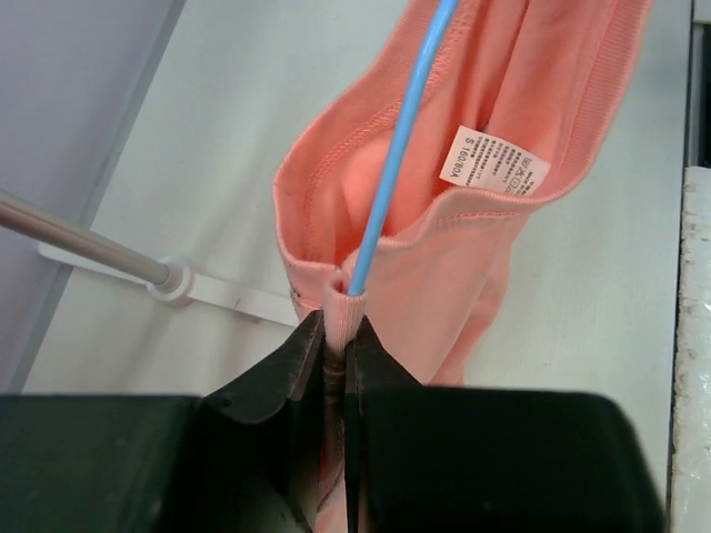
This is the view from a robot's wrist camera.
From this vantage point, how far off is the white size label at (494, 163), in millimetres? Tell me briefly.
The camera sees the white size label at (494, 163) at a depth of 189 mm.
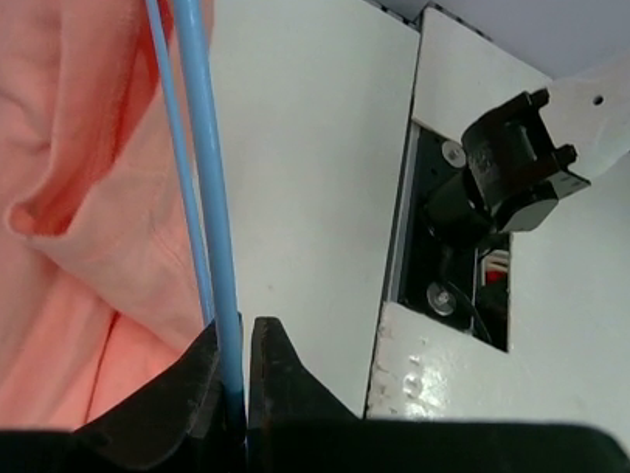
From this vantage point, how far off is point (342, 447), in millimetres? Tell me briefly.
The camera sees point (342, 447) at a depth of 33 mm.
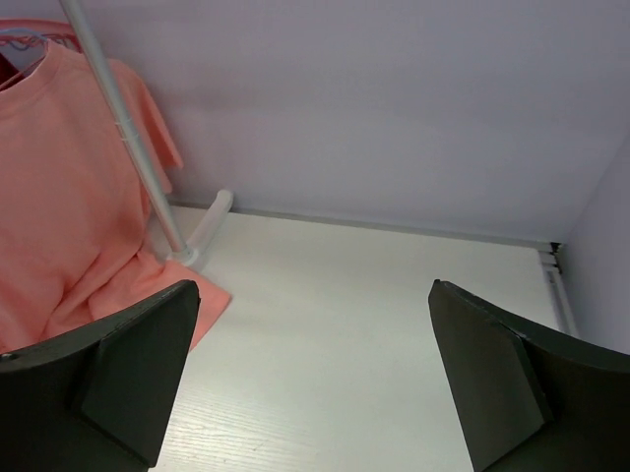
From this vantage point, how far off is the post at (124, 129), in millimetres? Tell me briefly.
The camera sees the post at (124, 129) at a depth of 489 mm.
